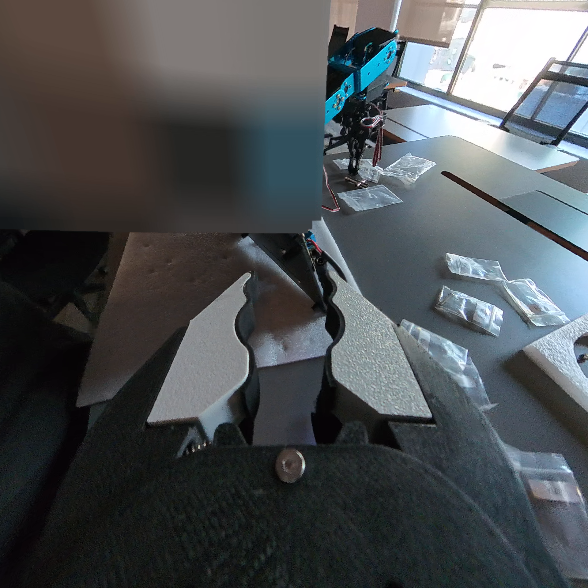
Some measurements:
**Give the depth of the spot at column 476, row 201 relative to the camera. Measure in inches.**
16.4 in

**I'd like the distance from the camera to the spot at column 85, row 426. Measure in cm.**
20.4 cm

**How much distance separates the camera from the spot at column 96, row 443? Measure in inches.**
2.3 in

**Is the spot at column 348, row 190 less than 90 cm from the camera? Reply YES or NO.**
YES

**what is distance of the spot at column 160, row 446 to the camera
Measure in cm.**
5.7 cm

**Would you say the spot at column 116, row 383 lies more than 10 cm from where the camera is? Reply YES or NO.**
YES

